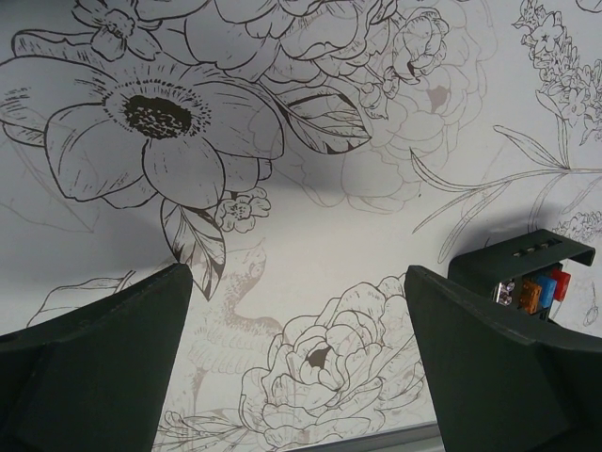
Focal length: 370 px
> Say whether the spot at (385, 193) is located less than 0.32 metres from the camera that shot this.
Yes
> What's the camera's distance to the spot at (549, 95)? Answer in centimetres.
20.8 centimetres
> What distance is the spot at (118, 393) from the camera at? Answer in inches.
3.6 inches
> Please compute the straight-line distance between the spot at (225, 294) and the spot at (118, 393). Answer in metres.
0.084 metres
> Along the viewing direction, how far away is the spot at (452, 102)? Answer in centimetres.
18.4 centimetres
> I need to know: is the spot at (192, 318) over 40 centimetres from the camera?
No
